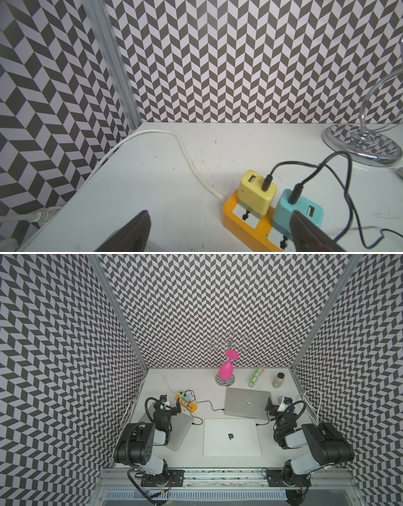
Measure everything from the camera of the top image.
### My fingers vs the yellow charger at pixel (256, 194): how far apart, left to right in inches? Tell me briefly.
About 2.2 inches right, I think.

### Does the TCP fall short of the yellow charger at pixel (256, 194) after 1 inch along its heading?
Yep.

